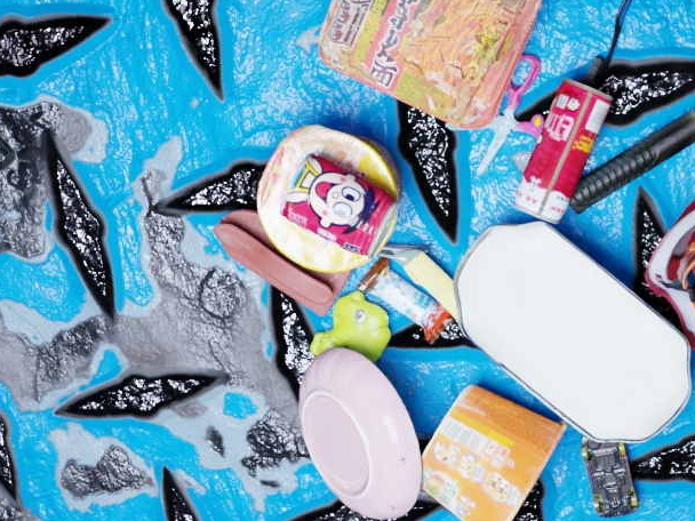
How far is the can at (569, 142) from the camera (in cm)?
102.1
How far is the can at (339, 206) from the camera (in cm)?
96.2
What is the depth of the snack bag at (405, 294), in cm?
111.6
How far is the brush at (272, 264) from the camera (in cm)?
109.8
